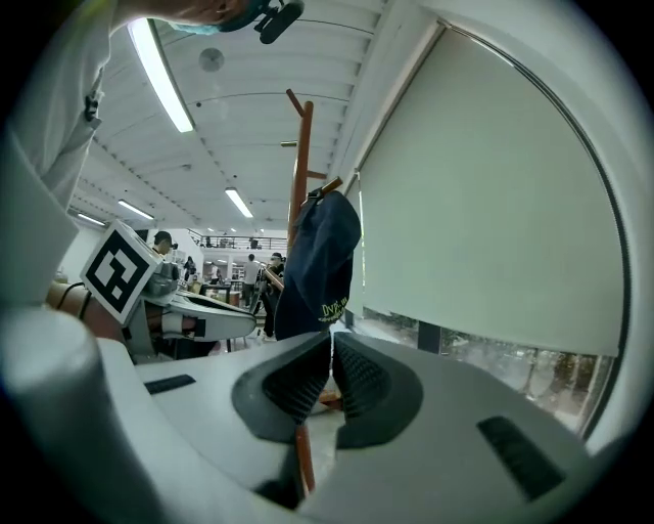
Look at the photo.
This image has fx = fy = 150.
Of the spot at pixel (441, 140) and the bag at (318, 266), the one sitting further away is the spot at pixel (441, 140).
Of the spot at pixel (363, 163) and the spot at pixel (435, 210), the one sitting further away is the spot at pixel (363, 163).
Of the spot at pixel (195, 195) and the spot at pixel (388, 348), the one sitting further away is the spot at pixel (195, 195).
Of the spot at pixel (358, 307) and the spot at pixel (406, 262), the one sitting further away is the spot at pixel (358, 307).
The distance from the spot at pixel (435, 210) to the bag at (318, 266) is 32 in.
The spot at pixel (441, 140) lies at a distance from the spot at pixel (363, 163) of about 47 in.
